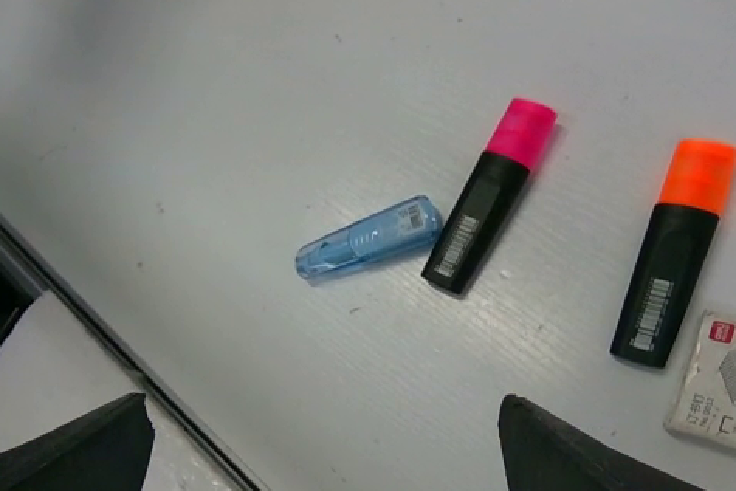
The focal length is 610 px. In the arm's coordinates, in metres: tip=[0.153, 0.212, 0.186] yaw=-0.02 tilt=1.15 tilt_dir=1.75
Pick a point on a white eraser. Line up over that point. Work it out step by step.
White eraser: pixel (724, 381)
Where the gripper would land: (475, 446)
Offset right in the picture ≈ 0.109 m
Offset up in the picture ≈ 0.023 m
Picture right, in the arm's axes = (cos(yaw), sin(yaw)) = (cos(-0.02), sin(-0.02)) = (1.000, -0.020)
Picture up, in the arm's axes = (-sin(yaw), cos(yaw)) = (0.020, 1.000)
Move = offset right × picture right + offset up × picture up = 0.109 × (1.000, -0.020) + 0.023 × (0.020, 1.000) = (0.109, 0.021) m
New position = tip + move = (0.153, 0.212) + (0.109, 0.021) = (0.262, 0.233) m
Length of the move = √(0.109² + 0.021²) = 0.111 m
Lined up before moving (within 0.02 m)? 0.111 ≥ 0.02, so no
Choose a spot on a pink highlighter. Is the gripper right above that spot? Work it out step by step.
Pink highlighter: pixel (485, 203)
Where the gripper would land: (475, 446)
Offset right in the picture ≈ 0.015 m
Offset up in the picture ≈ 0.119 m
Picture right, in the arm's axes = (cos(yaw), sin(yaw)) = (cos(-0.02), sin(-0.02)) = (1.000, -0.020)
Picture up, in the arm's axes = (-sin(yaw), cos(yaw)) = (0.020, 1.000)
Move = offset right × picture right + offset up × picture up = 0.015 × (1.000, -0.020) + 0.119 × (0.020, 1.000) = (0.017, 0.119) m
New position = tip + move = (0.153, 0.212) + (0.017, 0.119) = (0.170, 0.331) m
Length of the move = √(0.017² + 0.119²) = 0.120 m
Lined up (within 0.02 m)? 0.120 ≥ 0.02, so no
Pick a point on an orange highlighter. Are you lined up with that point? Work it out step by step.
Orange highlighter: pixel (685, 216)
Where the gripper would land: (475, 446)
Offset right in the picture ≈ 0.103 m
Offset up in the picture ≈ 0.098 m
Picture right, in the arm's axes = (cos(yaw), sin(yaw)) = (cos(-0.02), sin(-0.02)) = (1.000, -0.020)
Picture up, in the arm's axes = (-sin(yaw), cos(yaw)) = (0.020, 1.000)
Move = offset right × picture right + offset up × picture up = 0.103 × (1.000, -0.020) + 0.098 × (0.020, 1.000) = (0.105, 0.096) m
New position = tip + move = (0.153, 0.212) + (0.105, 0.096) = (0.258, 0.308) m
Length of the move = √(0.105² + 0.096²) = 0.142 m
Lined up (within 0.02 m)? 0.142 ≥ 0.02, so no
